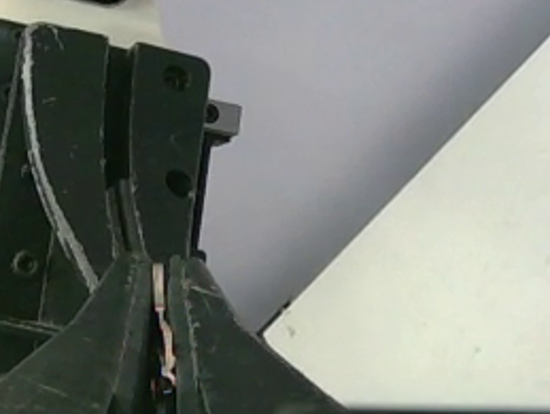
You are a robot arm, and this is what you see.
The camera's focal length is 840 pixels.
For this image, determine the depth of the spot at 376,364. I need it in mm. No need to be exact. Number only. 709
What depth does the camera see the spot at 370,196 at? I need it in mm. No need to be exact. Number only. 859
What is the depth separation between the spot at 58,209 and the spot at 364,83, the farther of the two? I need it in mm. No need to be exact. Number only. 620
Is the spot at 383,28 less than 400 millimetres from the camera? no
Between the spot at 497,100 and the spot at 376,364, how far is it? I need it in mm. No need to be exact. Number only. 269
Distance of the spot at 497,100 from the lens? I need it in mm. No need to be exact. Number only. 790
